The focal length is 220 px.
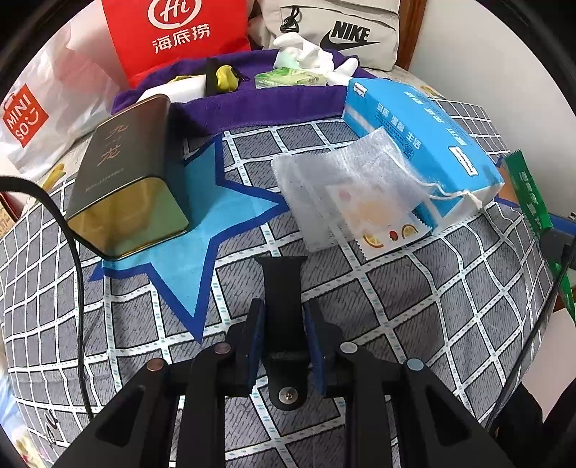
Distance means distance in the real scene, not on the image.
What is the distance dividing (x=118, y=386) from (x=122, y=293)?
2.60 inches

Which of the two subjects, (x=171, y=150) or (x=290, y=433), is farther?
(x=171, y=150)

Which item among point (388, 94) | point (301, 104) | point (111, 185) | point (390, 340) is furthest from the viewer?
point (301, 104)

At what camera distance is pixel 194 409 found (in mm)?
48

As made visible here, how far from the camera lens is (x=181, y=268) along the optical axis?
136 millimetres

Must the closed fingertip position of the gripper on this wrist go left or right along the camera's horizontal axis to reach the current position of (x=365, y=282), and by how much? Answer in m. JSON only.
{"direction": "right", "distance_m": 0.051}

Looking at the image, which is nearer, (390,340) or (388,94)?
(390,340)

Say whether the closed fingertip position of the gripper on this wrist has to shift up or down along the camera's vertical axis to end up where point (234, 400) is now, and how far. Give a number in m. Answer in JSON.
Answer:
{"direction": "down", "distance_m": 0.048}

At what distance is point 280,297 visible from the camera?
0.124 meters

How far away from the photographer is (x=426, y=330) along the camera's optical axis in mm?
115

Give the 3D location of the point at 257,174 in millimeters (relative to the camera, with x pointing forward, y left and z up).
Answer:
(167, 20, 60)

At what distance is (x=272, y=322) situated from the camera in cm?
11.7

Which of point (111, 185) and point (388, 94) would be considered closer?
point (111, 185)

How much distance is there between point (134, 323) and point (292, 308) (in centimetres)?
10.5

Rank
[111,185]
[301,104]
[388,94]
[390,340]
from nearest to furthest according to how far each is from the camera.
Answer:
[111,185]
[390,340]
[388,94]
[301,104]

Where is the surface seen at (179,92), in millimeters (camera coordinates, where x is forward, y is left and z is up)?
(167, 108, 164)

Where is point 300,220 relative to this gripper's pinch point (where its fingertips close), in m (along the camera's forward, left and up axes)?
(0.019, -0.012, 0.055)

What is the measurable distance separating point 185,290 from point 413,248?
0.516ft

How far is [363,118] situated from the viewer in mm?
173

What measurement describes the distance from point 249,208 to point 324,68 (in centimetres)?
24.8

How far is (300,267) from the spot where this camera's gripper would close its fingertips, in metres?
0.027

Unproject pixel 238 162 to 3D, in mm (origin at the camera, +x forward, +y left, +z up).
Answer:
(172, 38, 73)

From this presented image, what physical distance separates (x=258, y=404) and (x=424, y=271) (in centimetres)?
13.4

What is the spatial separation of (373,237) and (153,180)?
13.9cm

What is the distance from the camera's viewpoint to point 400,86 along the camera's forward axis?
151 millimetres

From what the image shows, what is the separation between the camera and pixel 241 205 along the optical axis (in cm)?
15.5

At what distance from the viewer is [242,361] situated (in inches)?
2.87
